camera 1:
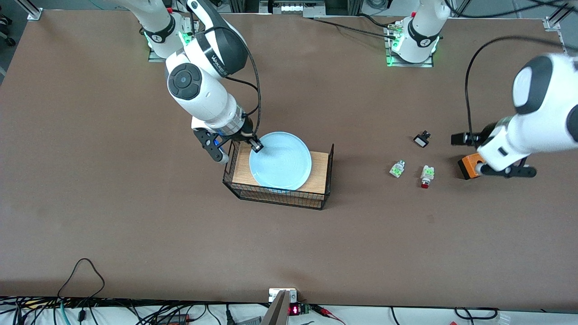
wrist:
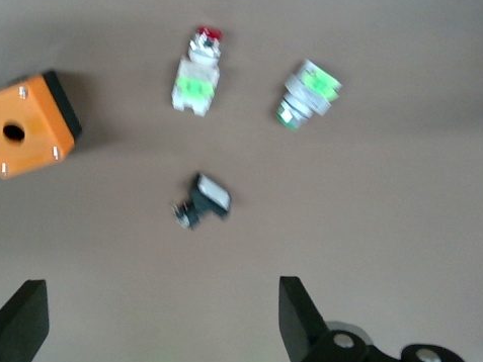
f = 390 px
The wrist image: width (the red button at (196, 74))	0.04 m
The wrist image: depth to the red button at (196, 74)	0.38 m
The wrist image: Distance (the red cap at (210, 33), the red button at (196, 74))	0.04 m
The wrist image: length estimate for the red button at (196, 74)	0.08 m
